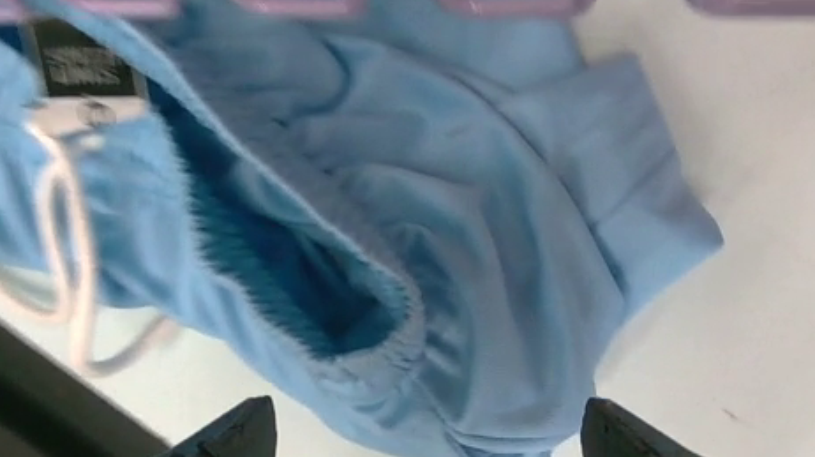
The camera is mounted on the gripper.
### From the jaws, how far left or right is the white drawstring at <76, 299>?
5.9 in left

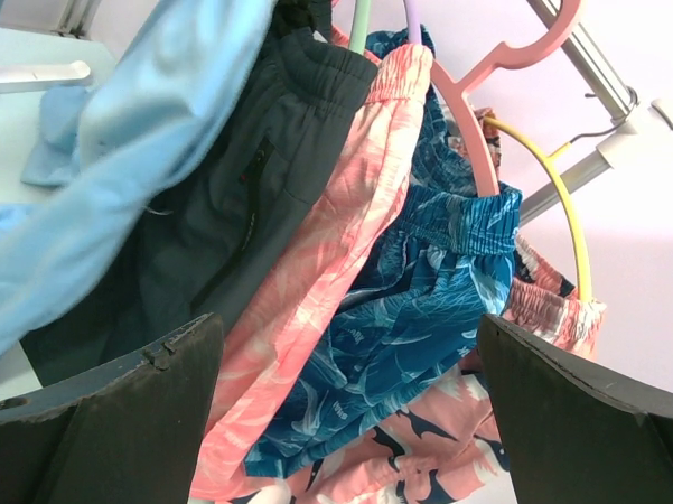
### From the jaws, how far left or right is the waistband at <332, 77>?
0.5 in left

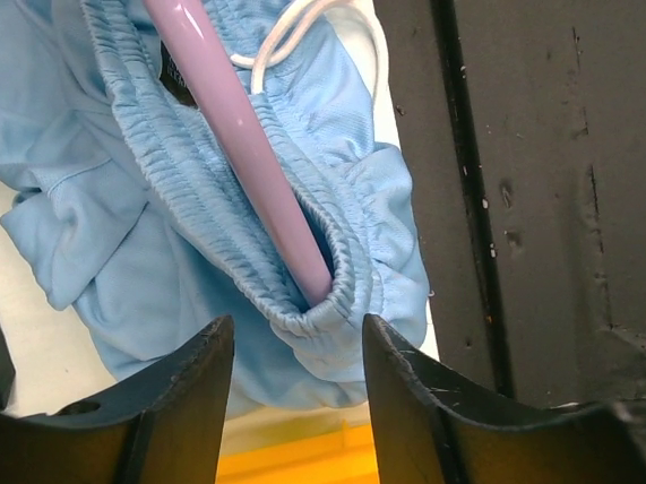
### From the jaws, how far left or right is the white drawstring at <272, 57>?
0.6 in left

